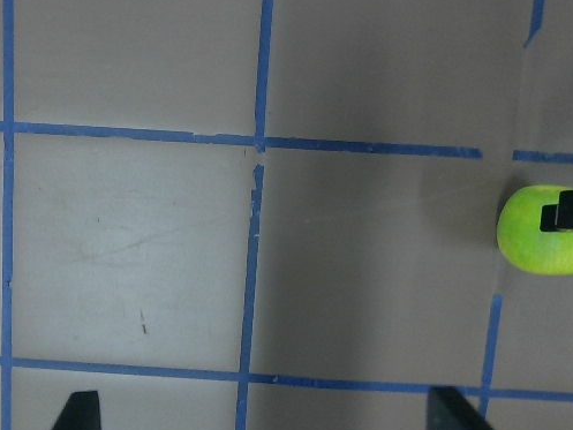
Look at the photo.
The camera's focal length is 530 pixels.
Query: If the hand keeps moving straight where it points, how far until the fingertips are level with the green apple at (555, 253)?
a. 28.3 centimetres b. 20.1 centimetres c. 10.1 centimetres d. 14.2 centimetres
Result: a.
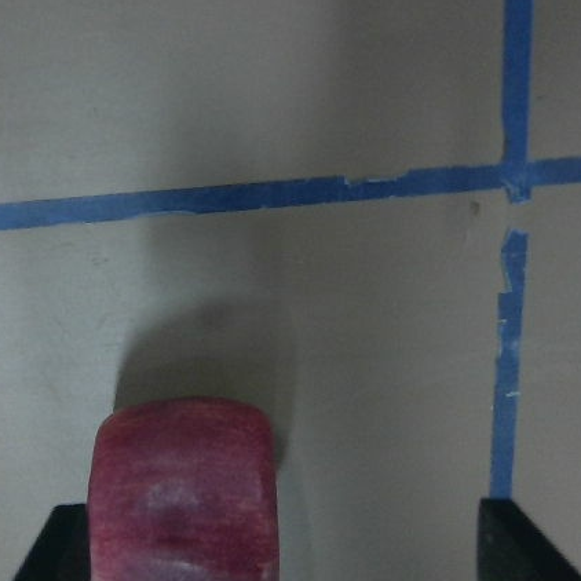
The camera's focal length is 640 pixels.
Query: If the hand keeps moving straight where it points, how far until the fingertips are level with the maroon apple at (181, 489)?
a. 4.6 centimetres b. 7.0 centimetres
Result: a.
